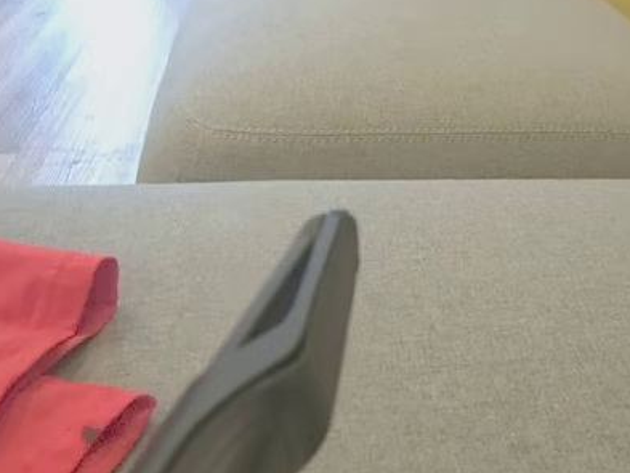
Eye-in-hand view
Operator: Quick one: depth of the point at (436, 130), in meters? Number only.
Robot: 0.643
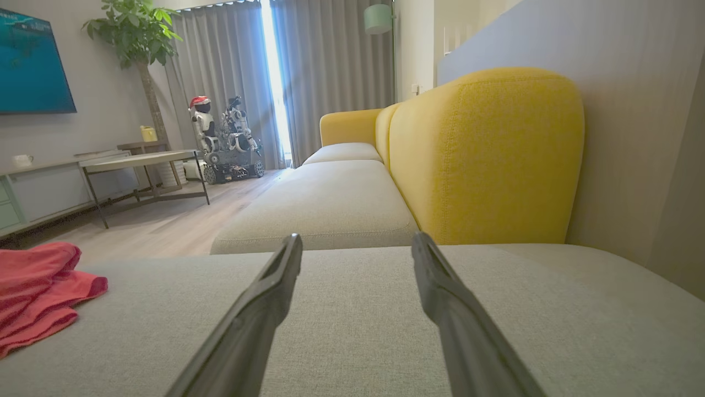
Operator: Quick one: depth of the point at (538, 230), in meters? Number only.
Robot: 0.600
